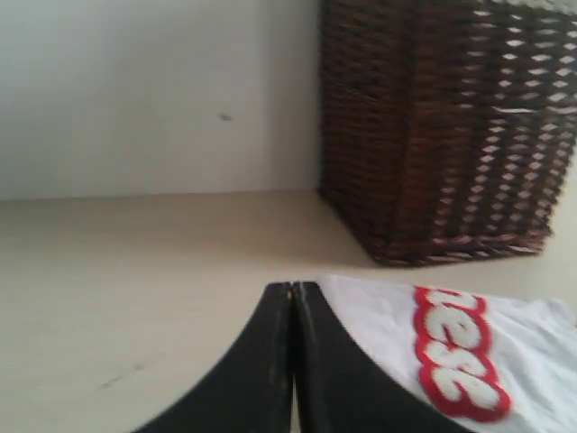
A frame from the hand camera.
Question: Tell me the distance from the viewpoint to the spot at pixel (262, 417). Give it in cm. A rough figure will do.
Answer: around 6 cm

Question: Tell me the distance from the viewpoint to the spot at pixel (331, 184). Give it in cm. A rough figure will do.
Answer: around 69 cm

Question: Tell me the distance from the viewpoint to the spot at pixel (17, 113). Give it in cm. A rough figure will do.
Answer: around 59 cm

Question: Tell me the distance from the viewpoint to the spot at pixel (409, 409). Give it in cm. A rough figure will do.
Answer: around 6 cm

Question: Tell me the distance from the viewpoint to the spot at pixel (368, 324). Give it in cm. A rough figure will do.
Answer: around 40 cm

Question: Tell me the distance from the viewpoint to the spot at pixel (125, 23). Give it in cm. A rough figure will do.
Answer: around 59 cm

